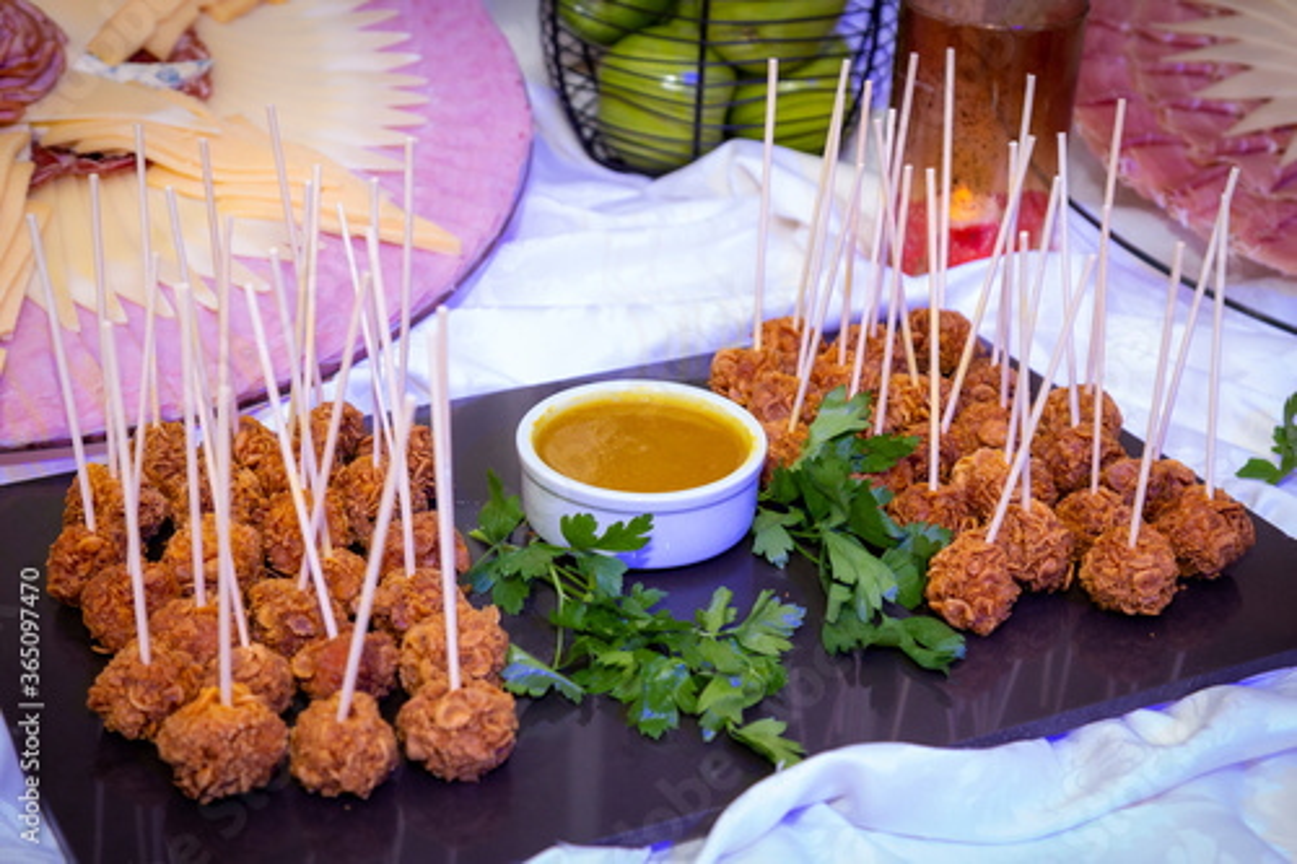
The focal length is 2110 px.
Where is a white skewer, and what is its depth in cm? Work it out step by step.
Pixel: (444, 489)
Edge pixels: (439, 307), (452, 688)
Size in pixels = √((452 - 439)² + (688 - 307)²) = 381 px
Real size ≈ 11.0 cm
Distance from the camera = focal length × real size / size in pixels = 2110 × 11.0 / 381 = 60.9 cm
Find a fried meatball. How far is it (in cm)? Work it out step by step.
Pixel: (221, 745)
Edge pixels: (162, 758), (286, 730)
Size in pixels = √((286 - 162)² + (758 - 730)²) = 127 px
Real size ≈ 3.7 cm
Distance from the camera = focal length × real size / size in pixels = 2110 × 3.7 / 127 = 61.5 cm
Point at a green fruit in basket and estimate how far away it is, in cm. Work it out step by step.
Pixel: (662, 97)
Edge pixels: (647, 172), (680, 22)
Size in pixels = √((680 - 647)² + (172 - 22)²) = 154 px
Real size ≈ 7.4 cm
Distance from the camera = focal length × real size / size in pixels = 2110 × 7.4 / 154 = 101.4 cm
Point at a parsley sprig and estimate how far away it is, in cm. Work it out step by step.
Pixel: (636, 631)
Edge pixels: (473, 535), (802, 751)
Size in pixels = √((802 - 473)² + (751 - 535)²) = 394 px
Real size ≈ 12.6 cm
Distance from the camera = focal length × real size / size in pixels = 2110 × 12.6 / 394 = 67.5 cm
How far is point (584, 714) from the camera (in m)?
0.660
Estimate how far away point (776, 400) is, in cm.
78.5
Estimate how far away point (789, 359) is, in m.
0.822
